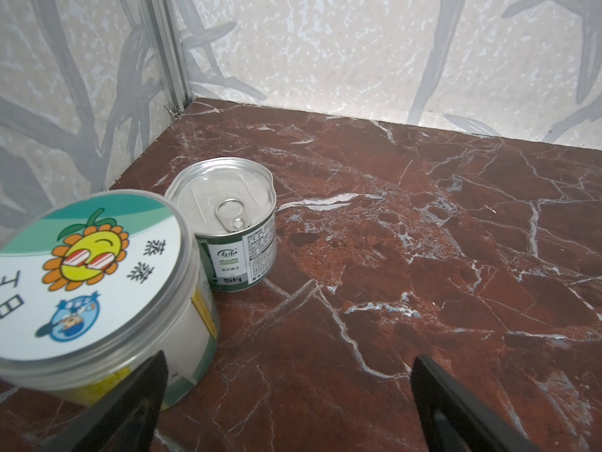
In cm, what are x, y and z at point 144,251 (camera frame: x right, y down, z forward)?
(-6.7, 1.0, 10.5)

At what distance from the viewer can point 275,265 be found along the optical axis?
0.690 ft

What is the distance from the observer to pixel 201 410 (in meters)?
0.144

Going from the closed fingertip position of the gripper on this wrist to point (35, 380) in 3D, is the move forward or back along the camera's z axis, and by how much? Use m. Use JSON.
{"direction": "back", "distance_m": 0.017}

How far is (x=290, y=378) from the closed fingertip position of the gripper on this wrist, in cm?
7.4

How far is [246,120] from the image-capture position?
362 mm

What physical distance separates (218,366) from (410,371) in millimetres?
123

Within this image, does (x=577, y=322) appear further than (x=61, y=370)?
Yes

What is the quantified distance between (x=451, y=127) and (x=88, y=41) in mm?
503

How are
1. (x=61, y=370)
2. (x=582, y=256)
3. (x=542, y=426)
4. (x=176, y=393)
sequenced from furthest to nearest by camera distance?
(x=582, y=256) → (x=542, y=426) → (x=176, y=393) → (x=61, y=370)

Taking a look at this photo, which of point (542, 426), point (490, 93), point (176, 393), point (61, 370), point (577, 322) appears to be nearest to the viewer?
point (61, 370)

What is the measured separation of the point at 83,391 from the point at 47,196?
26.4 cm

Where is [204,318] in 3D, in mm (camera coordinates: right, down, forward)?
(-52, 47, 135)

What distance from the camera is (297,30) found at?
360 mm

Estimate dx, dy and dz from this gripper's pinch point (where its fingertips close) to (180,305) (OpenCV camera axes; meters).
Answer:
(-0.045, -0.019, 0.008)

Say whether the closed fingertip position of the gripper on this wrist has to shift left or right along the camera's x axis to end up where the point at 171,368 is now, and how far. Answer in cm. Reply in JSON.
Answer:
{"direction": "left", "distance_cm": 5.7}

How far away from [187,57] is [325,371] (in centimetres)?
46.1

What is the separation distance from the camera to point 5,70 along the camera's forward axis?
0.205 metres

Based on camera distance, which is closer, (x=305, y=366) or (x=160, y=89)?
(x=305, y=366)

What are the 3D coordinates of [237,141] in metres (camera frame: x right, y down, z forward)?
(-0.084, -0.104, 0.328)

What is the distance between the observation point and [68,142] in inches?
10.55

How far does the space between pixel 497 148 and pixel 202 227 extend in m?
0.398

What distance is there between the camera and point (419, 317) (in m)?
0.192

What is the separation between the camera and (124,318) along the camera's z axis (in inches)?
3.44

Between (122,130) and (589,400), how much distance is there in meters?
0.512

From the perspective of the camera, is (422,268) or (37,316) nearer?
(37,316)

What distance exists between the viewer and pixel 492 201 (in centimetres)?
28.4
